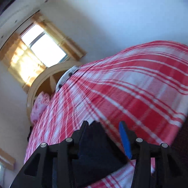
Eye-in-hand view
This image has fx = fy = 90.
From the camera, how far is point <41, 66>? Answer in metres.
1.553 metres
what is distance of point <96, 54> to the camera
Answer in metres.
1.927 metres
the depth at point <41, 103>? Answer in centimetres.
123.9 centimetres
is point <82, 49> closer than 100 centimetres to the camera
No
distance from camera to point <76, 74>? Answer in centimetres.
125.5 centimetres
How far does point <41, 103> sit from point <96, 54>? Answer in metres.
1.525 metres
